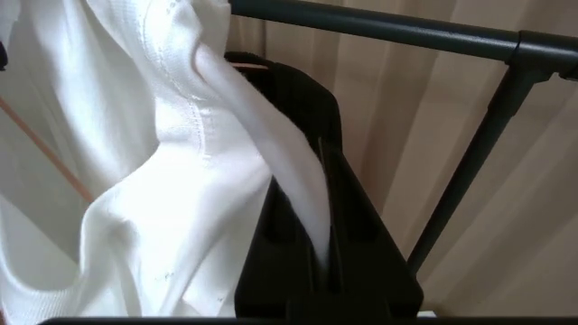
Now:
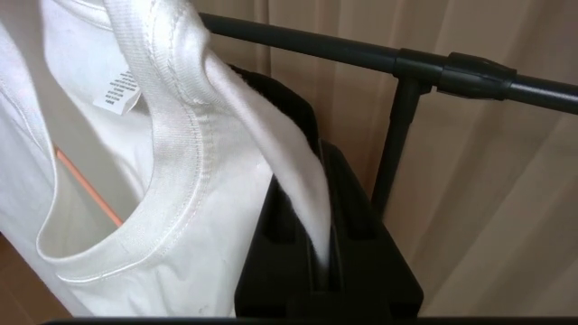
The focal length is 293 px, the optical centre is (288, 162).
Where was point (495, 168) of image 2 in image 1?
[501, 144]
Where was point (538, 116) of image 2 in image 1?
[552, 92]
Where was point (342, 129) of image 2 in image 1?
[343, 113]
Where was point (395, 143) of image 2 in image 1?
[488, 138]
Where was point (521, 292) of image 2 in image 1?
[512, 253]
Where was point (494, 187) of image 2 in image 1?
[498, 162]
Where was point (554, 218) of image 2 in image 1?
[554, 186]
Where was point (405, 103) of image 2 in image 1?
[516, 94]
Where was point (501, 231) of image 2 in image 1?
[501, 202]
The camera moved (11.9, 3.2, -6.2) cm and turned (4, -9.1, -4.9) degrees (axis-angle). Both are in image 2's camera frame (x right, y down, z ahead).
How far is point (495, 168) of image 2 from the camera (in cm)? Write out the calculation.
Match in image 1: (501, 144)
Lens distortion: small
Corrected for the turn = (501, 144) rotated by (-4, 9.1, 4.9) degrees = (582, 186)
Disparity in x = 582 - 495 = 87 px
Pixels from centre = 582 - 288 = 294 px
Depth = (focal length · move right - pixels from centre · move ahead) / disparity = (293 · 11.9 - 294 · (-6.2)) / 87 = (3486.7 - (-1822.8)) / 87 = 5309.5 / 87 = 61.0 cm
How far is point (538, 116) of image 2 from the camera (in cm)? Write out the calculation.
Match in image 1: (552, 92)
Lens distortion: small
Corrected for the turn = (552, 92) rotated by (-4, 9.1, 4.9) degrees = (652, 131)
Disparity in x = 652 - 538 = 114 px
Pixels from centre = 652 - 288 = 364 px
Depth = (focal length · move right - pixels from centre · move ahead) / disparity = (293 · 11.9 - 364 · (-6.2)) / 114 = (3486.7 - (-2256.8)) / 114 = 5743.5 / 114 = 50.4 cm
